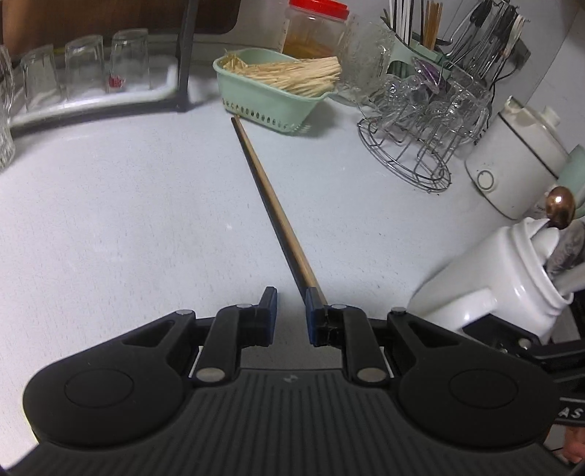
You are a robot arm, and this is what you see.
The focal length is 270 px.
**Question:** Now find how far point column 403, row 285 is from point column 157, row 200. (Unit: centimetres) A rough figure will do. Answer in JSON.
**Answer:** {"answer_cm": 22}

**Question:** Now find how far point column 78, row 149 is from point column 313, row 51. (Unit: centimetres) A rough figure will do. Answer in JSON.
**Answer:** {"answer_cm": 34}

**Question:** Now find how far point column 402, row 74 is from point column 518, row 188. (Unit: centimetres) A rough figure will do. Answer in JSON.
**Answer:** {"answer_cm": 28}

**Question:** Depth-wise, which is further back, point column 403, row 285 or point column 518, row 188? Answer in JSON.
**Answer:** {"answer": "point column 518, row 188"}

